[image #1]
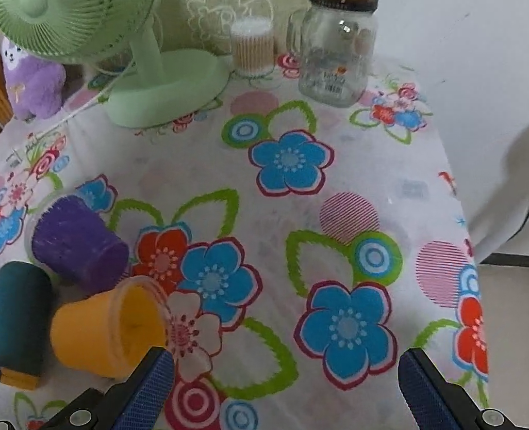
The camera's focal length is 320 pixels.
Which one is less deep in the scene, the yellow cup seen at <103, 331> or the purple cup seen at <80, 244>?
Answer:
Going with the yellow cup.
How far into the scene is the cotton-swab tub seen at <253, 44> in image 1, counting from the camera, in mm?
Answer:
Roughly 368 mm.
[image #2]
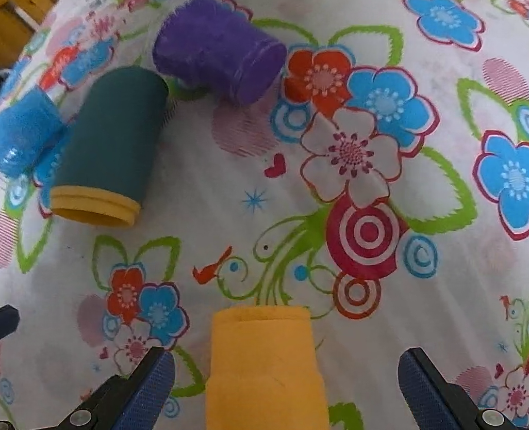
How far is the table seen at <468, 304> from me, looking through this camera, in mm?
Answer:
About 168 mm.
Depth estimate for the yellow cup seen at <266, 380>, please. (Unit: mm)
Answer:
Somewhere near 125 mm.
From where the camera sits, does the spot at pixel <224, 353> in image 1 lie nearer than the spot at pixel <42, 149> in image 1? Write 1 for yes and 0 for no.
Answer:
1
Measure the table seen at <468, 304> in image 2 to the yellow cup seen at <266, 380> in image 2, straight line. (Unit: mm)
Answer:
That's roughly 139 mm.
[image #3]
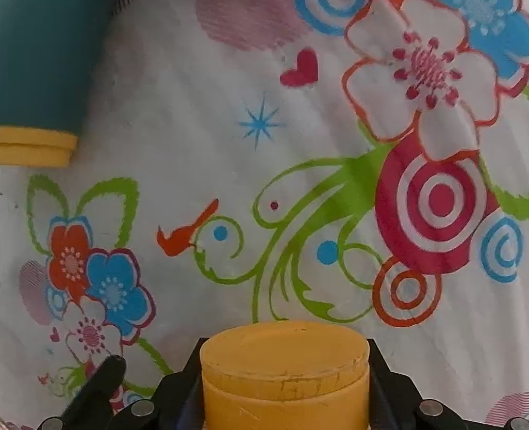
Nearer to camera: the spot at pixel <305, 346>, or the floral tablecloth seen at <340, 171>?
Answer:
I'd say the spot at pixel <305, 346>.
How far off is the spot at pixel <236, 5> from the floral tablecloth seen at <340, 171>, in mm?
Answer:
They're about 84 mm apart.
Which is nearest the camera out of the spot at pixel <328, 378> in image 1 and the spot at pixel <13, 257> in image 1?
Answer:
Should be the spot at pixel <328, 378> in image 1.
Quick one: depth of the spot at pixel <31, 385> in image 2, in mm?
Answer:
Approximately 200 mm.
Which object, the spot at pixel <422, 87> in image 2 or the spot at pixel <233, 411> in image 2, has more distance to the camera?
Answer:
The farther one is the spot at pixel <422, 87> in image 2.
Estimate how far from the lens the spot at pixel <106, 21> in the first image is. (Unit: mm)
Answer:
Roughly 220 mm from the viewpoint.
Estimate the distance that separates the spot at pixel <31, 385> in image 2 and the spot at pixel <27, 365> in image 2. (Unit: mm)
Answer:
Straight line: 19 mm.
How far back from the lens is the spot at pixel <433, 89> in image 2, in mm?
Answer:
About 209 mm from the camera.
